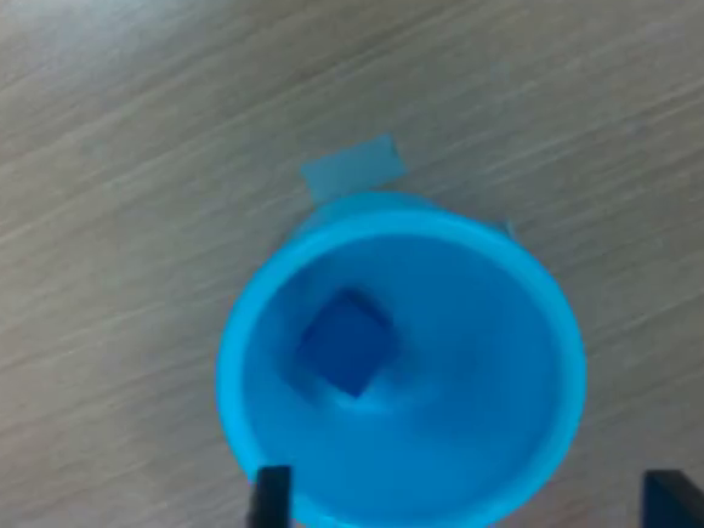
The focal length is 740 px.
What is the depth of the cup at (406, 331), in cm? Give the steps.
True size ≈ 9.6 cm
Edge pixels: (223, 331), (579, 331)
Size in pixels = 579 - 223 = 356 px
Distance = focal length * true size / size in pixels = 740 * 9.6 / 356 = 20.0 cm
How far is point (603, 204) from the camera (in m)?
0.264
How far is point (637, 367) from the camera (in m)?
0.279
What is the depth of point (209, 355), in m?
0.280
